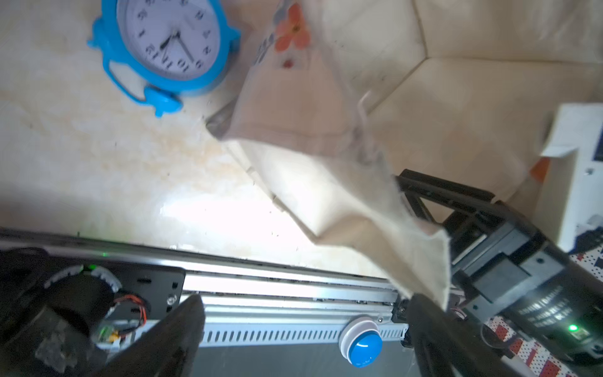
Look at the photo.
The blue twin-bell clock located at <166, 42> left of the gripper? -> Yes
Figure out if the end effector must move up or down in its own image frame to point at the blue twin-bell clock located at <166, 42>. -> Up
how far away is the blue twin-bell clock located at <166, 42> from the camera in this shot
No need to be exact. -> 22 cm
